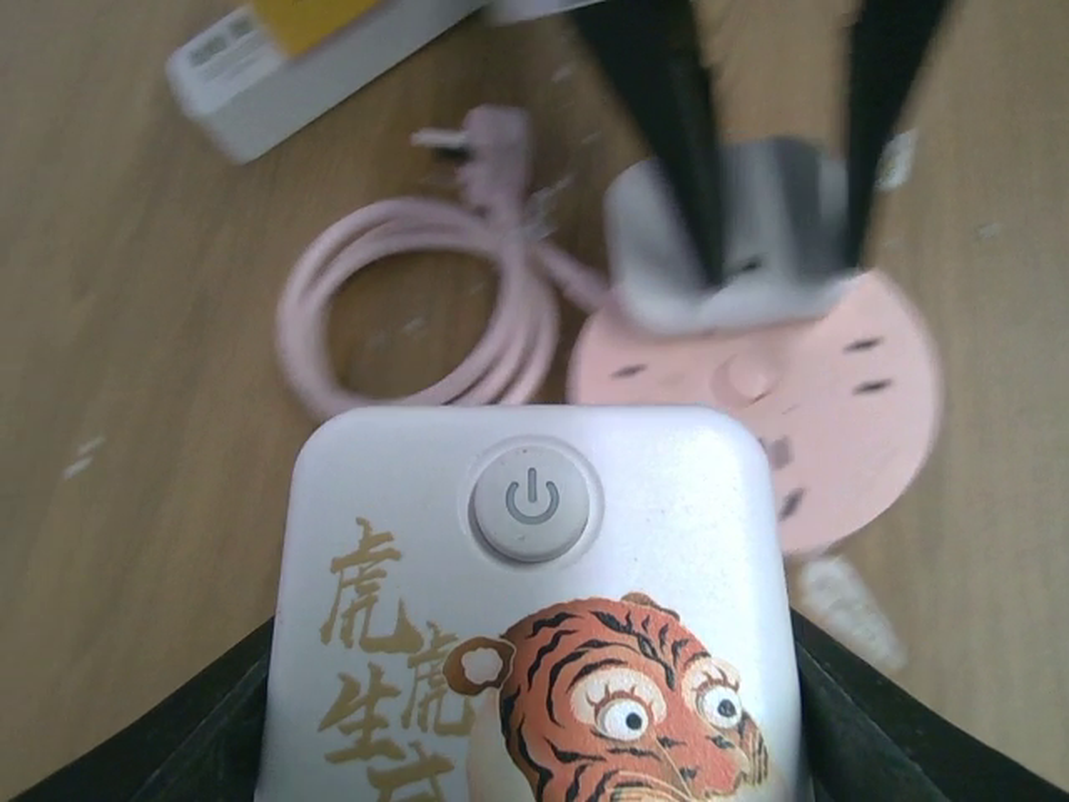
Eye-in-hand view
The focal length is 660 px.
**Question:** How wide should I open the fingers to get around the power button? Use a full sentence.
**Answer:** A grasp on the power button requires a jaw opening of about 0.012 m.

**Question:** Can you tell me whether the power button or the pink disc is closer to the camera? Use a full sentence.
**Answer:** Of the power button and the pink disc, the camera is closer to the power button.

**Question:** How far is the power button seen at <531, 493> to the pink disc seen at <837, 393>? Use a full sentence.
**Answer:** distance from the power button seen at <531, 493> to the pink disc seen at <837, 393> is roughly 0.138 m

